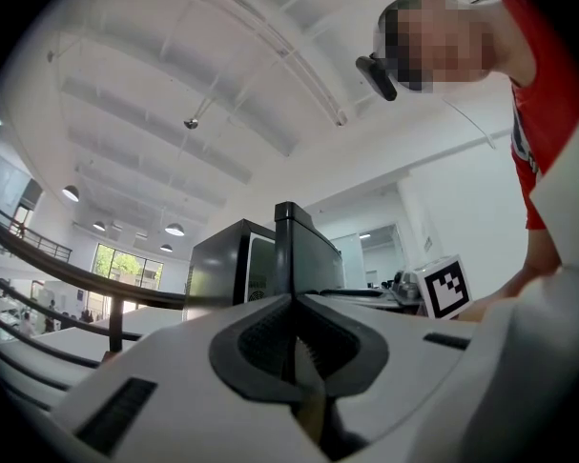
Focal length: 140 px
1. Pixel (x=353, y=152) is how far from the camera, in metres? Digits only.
1.68
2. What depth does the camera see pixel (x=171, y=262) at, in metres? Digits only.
6.06
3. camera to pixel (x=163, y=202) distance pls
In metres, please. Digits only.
4.14
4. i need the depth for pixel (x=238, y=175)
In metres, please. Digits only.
3.55
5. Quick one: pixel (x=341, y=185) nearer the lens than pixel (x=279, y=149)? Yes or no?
yes
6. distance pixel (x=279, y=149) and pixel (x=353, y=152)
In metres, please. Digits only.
1.55
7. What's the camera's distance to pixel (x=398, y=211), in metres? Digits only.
2.85
